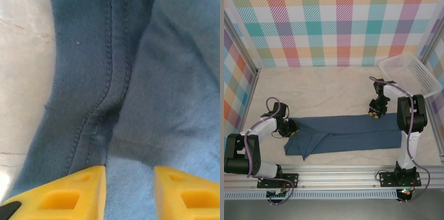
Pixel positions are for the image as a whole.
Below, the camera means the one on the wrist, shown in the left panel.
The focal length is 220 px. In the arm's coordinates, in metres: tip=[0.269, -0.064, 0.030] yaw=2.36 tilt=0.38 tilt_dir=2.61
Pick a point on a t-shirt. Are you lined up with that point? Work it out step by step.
T-shirt: at (205, 70)
Where the gripper would land: (122, 163)
Gap right in the image ≈ 0.041 m
Gap up in the image ≈ 0.039 m
Image right, in the arm's axes = (cos(yaw), sin(yaw)) = (cos(2.36), sin(2.36)) = (-0.710, 0.704)
Image up, in the arm's axes = (-sin(yaw), cos(yaw)) = (-0.704, -0.710)
Move = gap right * image right + gap up * image up = 0.041 * (-0.710, 0.704) + 0.039 * (-0.704, -0.710) = (-0.057, 0.001) m
Target = tip + move = (0.269, -0.064) + (-0.057, 0.001) = (0.212, -0.063) m
Distance to move = sqrt((-0.057)^2 + 0.001^2) = 0.057 m
Lined up (within 0.02 m)? 0.057 >= 0.02, so no
